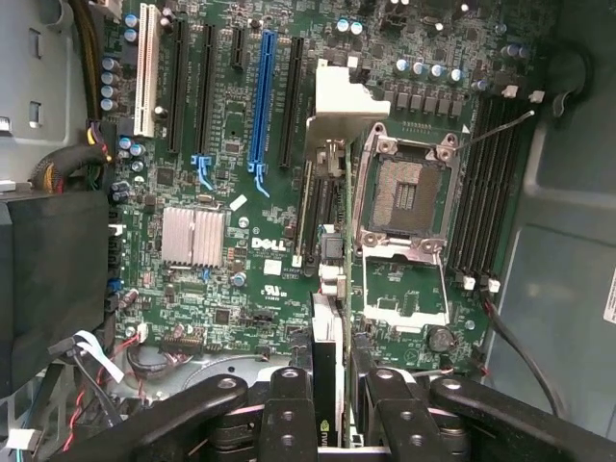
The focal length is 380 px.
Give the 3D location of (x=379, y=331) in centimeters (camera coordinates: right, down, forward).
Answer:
(6.0, 8.0, 31.5)

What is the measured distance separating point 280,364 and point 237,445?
24.1 centimetres

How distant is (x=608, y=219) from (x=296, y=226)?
19.6cm

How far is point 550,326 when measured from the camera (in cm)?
25.2

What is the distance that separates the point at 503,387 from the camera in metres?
0.29

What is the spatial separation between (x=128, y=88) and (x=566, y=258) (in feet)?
1.05

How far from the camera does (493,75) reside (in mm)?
279

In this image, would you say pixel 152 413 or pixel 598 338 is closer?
pixel 152 413

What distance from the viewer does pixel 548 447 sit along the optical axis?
7.7cm

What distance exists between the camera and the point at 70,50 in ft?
0.79

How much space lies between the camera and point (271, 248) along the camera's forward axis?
296 millimetres

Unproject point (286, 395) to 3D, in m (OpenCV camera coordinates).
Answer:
(-0.005, 0.040, 0.094)

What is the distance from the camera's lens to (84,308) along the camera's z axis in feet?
0.80

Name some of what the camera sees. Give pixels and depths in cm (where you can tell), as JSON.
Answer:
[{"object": "graphics card", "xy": [327, 366]}, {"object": "motherboard", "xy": [242, 221], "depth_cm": 29.0}, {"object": "empty processor socket", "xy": [404, 197], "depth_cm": 29.2}]

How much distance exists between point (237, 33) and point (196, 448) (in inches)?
9.96

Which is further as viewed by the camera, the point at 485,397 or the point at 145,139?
the point at 145,139

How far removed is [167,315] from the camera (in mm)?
302
